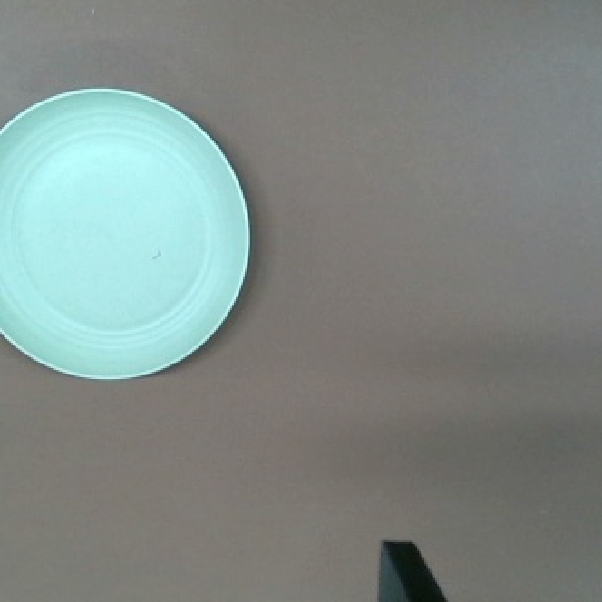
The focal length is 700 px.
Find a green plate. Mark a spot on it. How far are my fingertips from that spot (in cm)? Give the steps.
Where the fingertips would meet: pixel (179, 555), depth ~ 16.4 cm
Green plate: pixel (106, 216), depth ~ 56.1 cm
Ahead = object depth - fingertip depth = 56.1 - 16.4 = 39.7 cm
Right of the fingertips ~ -8.5 cm
Down from the fingertips ~ -12.6 cm
Straight-line distance = sqrt(ahead**2 + right**2 + down**2) = sqrt(39.7**2 + (-8.5)**2 + (-12.6)**2) = 42.5 cm
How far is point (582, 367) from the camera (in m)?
0.577
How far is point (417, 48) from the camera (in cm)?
54.4
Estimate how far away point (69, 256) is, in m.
0.565
